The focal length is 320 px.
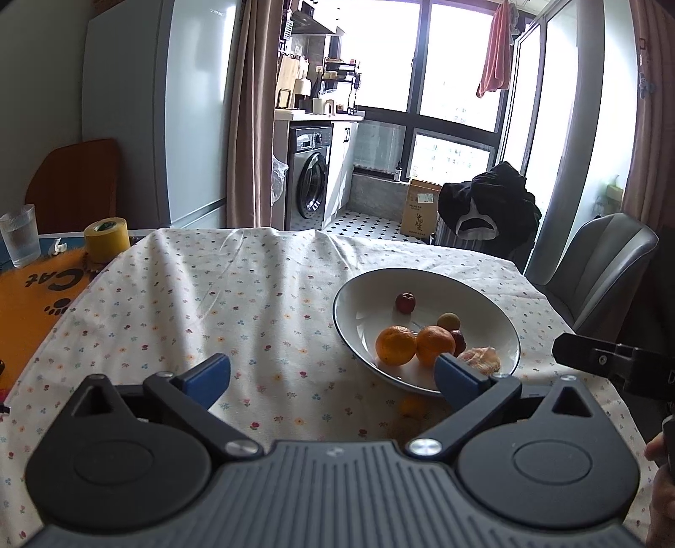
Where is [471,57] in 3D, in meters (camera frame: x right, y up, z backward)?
(1.197, 1.928, -1.990)

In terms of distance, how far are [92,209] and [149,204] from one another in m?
0.210

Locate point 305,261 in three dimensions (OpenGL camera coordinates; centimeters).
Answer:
(-4.1, 2.9, -47.5)

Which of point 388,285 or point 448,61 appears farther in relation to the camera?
point 448,61

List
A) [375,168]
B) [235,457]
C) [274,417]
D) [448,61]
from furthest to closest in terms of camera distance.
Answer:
[375,168] → [448,61] → [274,417] → [235,457]

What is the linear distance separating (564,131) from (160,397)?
5.111 ft

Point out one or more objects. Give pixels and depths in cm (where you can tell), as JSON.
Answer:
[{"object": "orange mat", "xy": [25, 295]}, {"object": "small red fruit", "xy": [405, 302], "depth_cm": 37.0}, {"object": "small orange fruit", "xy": [414, 407], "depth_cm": 24.3}, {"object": "yellow tape roll", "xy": [106, 238], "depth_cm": 39.7}, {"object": "white bowl", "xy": [367, 295], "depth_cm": 36.8}]

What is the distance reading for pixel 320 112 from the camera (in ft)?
6.039

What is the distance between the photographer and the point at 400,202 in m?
2.734

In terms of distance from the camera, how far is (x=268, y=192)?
1341mm

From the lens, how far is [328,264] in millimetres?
473

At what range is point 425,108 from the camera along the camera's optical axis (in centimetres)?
240.2

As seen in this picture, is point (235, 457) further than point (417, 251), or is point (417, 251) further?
point (417, 251)

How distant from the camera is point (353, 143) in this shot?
8.527 ft

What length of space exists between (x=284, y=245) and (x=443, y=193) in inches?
37.95

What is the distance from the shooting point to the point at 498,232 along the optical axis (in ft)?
3.705

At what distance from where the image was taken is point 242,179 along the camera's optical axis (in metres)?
1.192

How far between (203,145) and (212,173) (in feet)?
0.426
